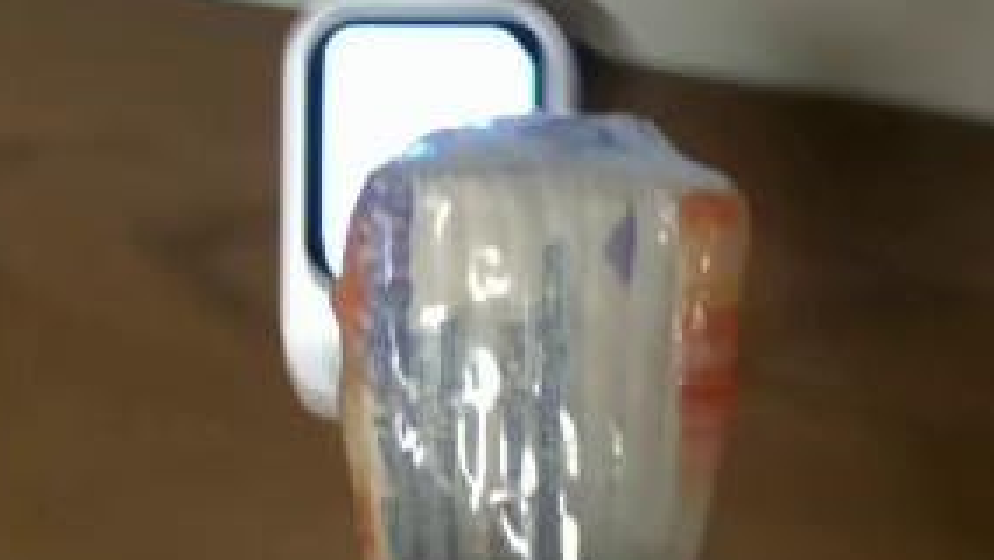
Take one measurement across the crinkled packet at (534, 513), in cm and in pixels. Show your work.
Physical size: about 2.3 cm
Opposite edges: (355, 499), (701, 527)
Size in pixels = sqrt((701 - 355)^2 + (527 - 499)^2) = 347 px
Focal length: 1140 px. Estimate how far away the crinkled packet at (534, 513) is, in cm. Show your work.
Depth = focal length * physical size / size in pixels = 1140 * 2.3 / 347 = 7.6 cm
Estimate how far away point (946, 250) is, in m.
0.413
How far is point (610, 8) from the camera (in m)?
0.409
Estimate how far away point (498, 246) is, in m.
0.072
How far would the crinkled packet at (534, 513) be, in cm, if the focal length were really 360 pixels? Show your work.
Depth = focal length * physical size / size in pixels = 360 * 2.3 / 347 = 2.4 cm
